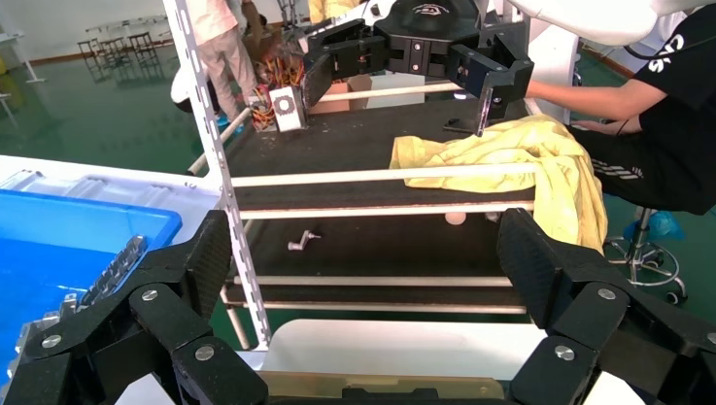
Operator: I want to know how far the yellow cloth located at column 510, row 157 is from the camera.
Robot: 1.07 metres.
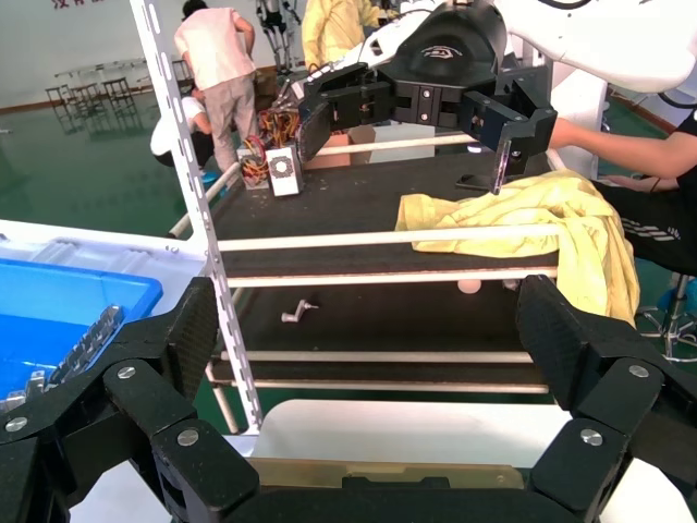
Operator: I want to know how far the yellow cloth located at column 541, row 218 is from the camera.
Robot: 1.05 metres.
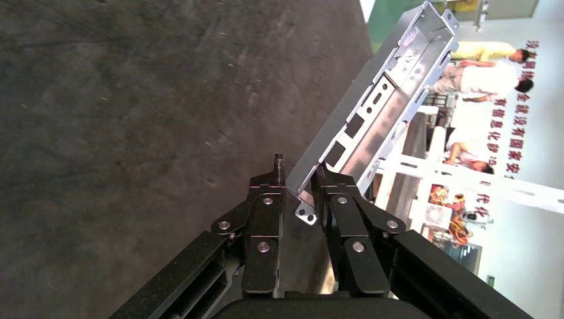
Operator: I want to know how far the surface at column 352, row 252 is from the camera.
Robot: 0.09 metres.
